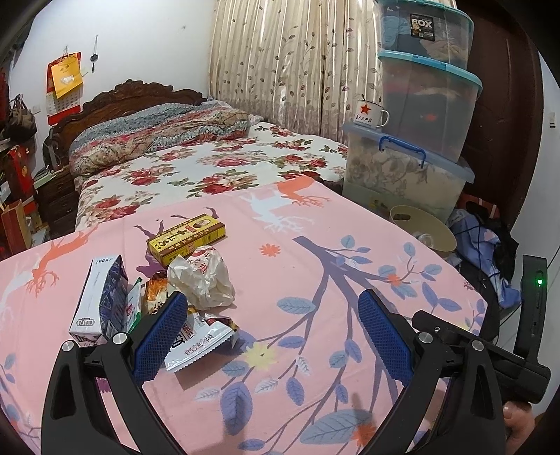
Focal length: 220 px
Question: What's the distance from my viewpoint to pixel (236, 188)?
Answer: Approximately 0.713 m

Question: Give the depth of pixel (209, 410) relative to the camera.
Answer: Approximately 0.140 m

Question: Work out how far pixel (398, 277) is from the camera's viewpoint.
Answer: Approximately 0.302 m

Question: I'm trying to figure out if pixel (245, 136) or pixel (173, 398) is closer to the camera. Which?
Answer: Pixel (173, 398)

